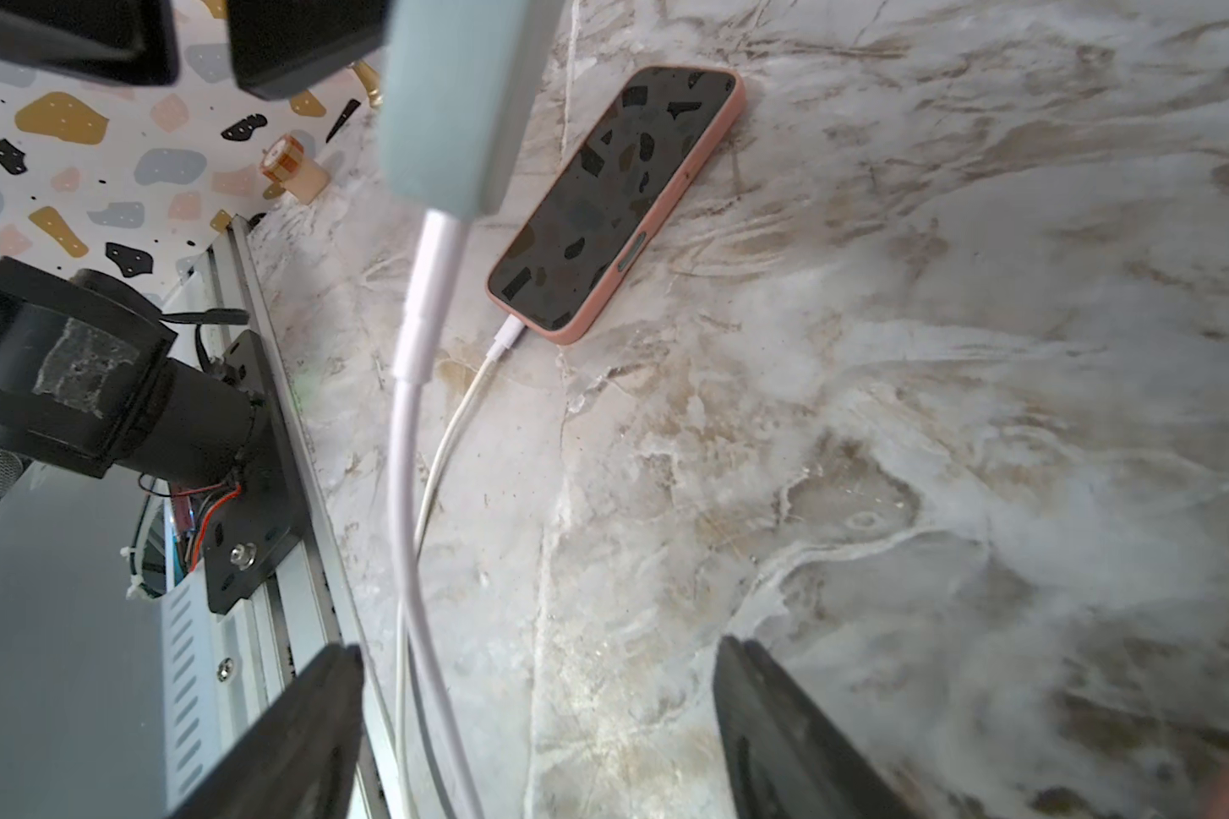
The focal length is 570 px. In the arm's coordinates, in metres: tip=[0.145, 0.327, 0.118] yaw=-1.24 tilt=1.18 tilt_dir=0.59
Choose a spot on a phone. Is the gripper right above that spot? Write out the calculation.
Phone: at (619, 186)
Spot straight below the gripper: (735, 725)
Error right in the image ≈ -0.009 m
Error up in the image ≈ 0.208 m
Image right, in the arm's axes = (cos(yaw), sin(yaw)) = (cos(-1.24), sin(-1.24)) = (0.325, -0.946)
Image up, in the arm's axes = (-sin(yaw), cos(yaw)) = (0.946, 0.325)
Move = error right × image right + error up × image up = -0.009 × (0.325, -0.946) + 0.208 × (0.946, 0.325) = (0.194, 0.076) m
Target = tip + move = (0.145, 0.327) + (0.194, 0.076) = (0.339, 0.403) m
Length of the move = √(0.194² + 0.076²) = 0.208 m
Lined up (within 0.02 m)? 0.208 ≥ 0.02, so no
